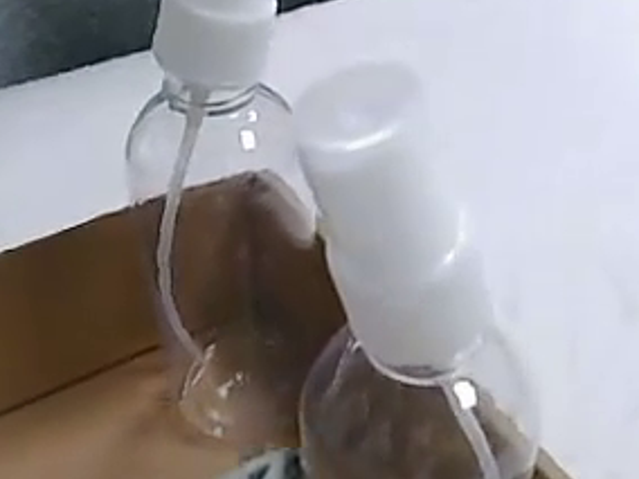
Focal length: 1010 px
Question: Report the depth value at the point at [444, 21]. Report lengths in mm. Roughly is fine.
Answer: about 421 mm

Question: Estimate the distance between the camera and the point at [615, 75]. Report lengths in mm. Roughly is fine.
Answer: about 383 mm

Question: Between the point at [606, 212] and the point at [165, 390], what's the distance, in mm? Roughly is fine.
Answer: about 151 mm

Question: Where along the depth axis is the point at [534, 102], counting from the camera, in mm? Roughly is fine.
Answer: about 375 mm

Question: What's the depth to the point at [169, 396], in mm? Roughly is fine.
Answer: about 295 mm

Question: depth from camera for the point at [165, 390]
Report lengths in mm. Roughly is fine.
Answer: about 297 mm

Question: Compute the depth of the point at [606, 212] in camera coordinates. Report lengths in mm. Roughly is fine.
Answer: about 327 mm

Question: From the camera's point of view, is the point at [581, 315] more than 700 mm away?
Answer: no

